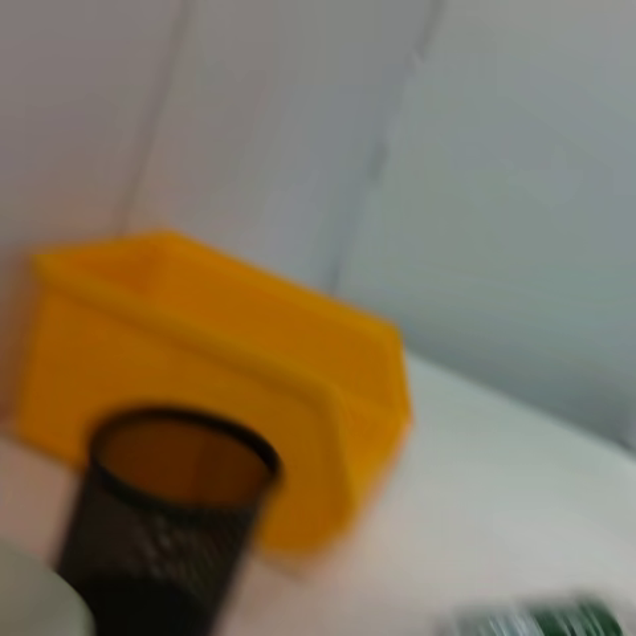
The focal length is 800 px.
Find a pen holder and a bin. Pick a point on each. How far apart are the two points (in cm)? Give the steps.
Pen holder: at (166, 531), depth ≈ 30.6 cm
Bin: at (225, 386), depth ≈ 42.8 cm
Offset across the image ≈ 4.6 cm
Depth offset = 42.8 - 30.6 = 12.2 cm
Total distance = √(offset across the image² + depth offset²) = √(4.6² + 12.2²) = 13.0 cm
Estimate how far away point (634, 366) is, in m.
0.873
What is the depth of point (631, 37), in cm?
79.9
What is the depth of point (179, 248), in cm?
54.8
